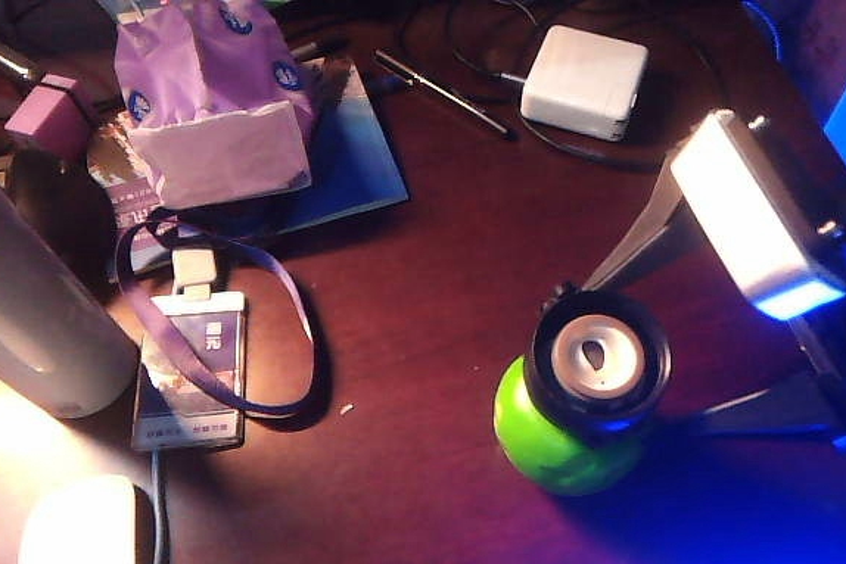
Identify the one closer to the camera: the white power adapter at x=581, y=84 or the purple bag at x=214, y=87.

The purple bag, it seems.

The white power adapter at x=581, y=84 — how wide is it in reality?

Something like 8cm.

